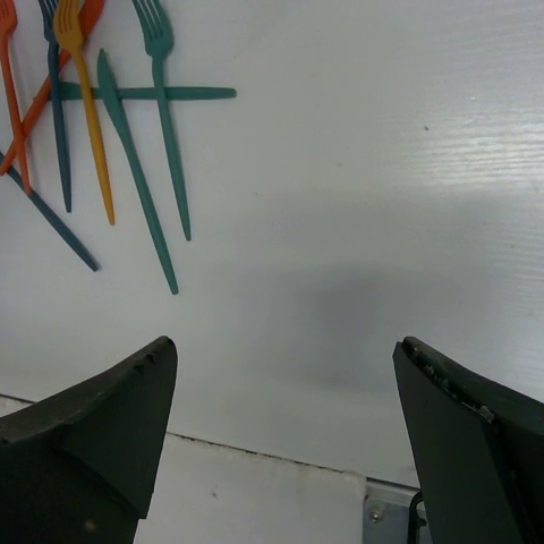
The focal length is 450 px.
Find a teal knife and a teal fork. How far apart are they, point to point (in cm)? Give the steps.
Teal knife: pixel (108, 85), depth: about 33.0 cm
Teal fork: pixel (153, 17), depth: about 30.9 cm
Gap in the image plane: about 5.6 cm
Depth gap = 33.0 - 30.9 = 2.1 cm
Total distance = sqrt(gap in the image plane^2 + depth gap^2) = sqrt(5.6^2 + 2.1^2) = 6.0 cm
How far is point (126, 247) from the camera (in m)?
0.35
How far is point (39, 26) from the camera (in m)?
0.35
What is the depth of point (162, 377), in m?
0.13
